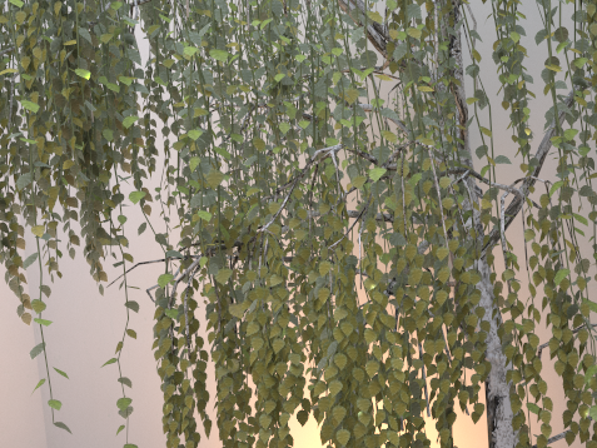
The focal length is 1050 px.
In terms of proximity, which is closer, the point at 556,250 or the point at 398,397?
the point at 398,397

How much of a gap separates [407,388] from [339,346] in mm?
122

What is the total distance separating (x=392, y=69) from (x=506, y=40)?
232mm

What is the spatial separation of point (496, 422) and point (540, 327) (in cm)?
60

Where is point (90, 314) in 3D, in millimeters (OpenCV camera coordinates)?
(-750, 349, 4332)

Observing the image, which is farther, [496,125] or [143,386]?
[143,386]

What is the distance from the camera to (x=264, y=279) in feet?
5.74

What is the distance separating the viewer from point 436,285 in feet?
4.96

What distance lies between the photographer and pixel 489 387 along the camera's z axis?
258cm

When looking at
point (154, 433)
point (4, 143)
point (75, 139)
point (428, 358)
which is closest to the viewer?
point (428, 358)

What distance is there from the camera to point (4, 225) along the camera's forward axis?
2256 mm

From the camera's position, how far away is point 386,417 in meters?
1.44

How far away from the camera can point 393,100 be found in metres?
3.43

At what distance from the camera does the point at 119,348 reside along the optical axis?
231 centimetres

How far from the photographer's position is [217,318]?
1961mm

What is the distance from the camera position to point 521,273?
10.3 ft

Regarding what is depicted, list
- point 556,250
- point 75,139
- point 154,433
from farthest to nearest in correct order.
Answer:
point 154,433, point 75,139, point 556,250

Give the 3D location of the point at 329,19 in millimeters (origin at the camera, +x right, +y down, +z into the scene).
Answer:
(41, -293, 1573)

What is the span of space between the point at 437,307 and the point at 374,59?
0.36 metres

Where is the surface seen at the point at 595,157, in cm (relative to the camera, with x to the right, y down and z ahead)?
(83, -20, 297)

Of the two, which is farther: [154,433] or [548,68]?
[154,433]

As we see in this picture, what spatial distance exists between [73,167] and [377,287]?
69 cm

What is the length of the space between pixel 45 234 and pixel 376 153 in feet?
2.32
